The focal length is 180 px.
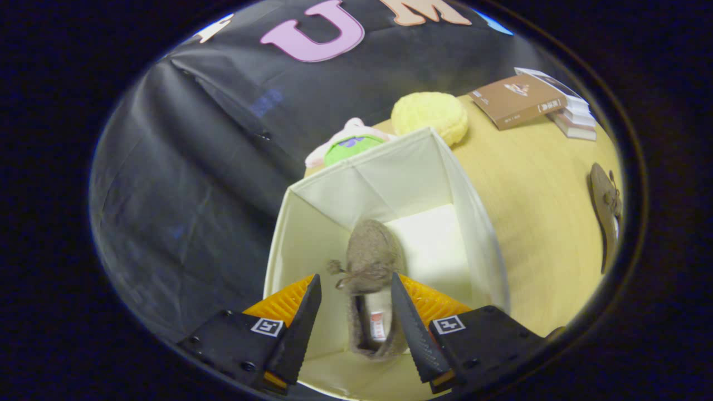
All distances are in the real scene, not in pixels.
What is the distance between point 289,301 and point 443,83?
735mm

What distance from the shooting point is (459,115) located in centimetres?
25.6

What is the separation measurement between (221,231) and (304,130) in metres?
0.489

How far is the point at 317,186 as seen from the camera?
8.77 inches

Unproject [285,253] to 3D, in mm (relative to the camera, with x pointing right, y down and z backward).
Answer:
(-81, 56, -178)

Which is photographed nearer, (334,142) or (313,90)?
(334,142)

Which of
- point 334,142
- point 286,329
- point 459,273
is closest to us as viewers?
point 286,329

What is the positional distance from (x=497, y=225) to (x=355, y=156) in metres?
0.234

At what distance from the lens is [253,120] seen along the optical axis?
1.691 feet

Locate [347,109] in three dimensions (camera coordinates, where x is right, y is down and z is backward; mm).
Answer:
(-48, -387, -548)

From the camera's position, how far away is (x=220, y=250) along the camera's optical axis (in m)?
0.417

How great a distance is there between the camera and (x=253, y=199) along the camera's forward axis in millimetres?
579

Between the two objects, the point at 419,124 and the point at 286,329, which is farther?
the point at 419,124

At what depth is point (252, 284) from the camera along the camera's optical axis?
47.3 centimetres

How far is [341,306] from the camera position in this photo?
212mm

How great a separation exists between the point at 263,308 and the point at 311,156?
37.9 cm

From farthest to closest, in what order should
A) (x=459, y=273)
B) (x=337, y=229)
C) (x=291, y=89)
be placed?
(x=291, y=89) > (x=337, y=229) > (x=459, y=273)

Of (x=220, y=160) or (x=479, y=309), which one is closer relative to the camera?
(x=479, y=309)

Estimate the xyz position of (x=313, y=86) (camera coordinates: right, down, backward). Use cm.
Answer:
(-15.6, -45.7, -46.1)

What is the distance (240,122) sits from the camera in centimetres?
50.5

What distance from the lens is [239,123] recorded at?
507 mm

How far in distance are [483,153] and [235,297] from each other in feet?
2.597

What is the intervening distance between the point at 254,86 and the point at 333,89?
29.1 cm
